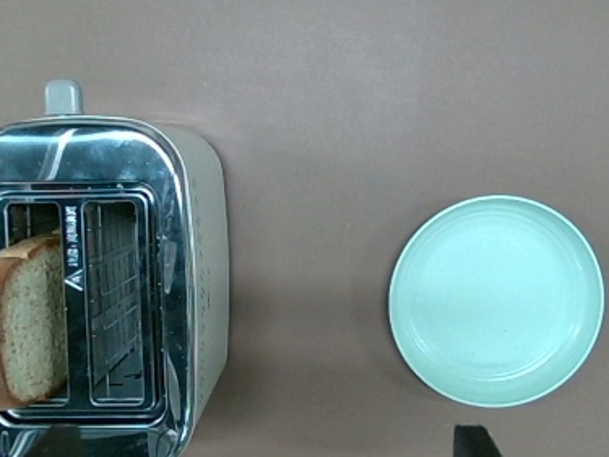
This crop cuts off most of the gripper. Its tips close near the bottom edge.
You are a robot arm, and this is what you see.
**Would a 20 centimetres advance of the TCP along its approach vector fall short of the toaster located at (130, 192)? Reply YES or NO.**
YES

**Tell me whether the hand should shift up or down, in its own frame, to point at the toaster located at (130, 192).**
up

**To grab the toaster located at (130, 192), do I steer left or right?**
left

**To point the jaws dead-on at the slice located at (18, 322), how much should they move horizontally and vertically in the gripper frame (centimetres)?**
left by 17.3 centimetres, down by 3.4 centimetres

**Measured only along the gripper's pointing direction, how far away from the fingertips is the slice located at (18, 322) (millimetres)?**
approximately 226 millimetres

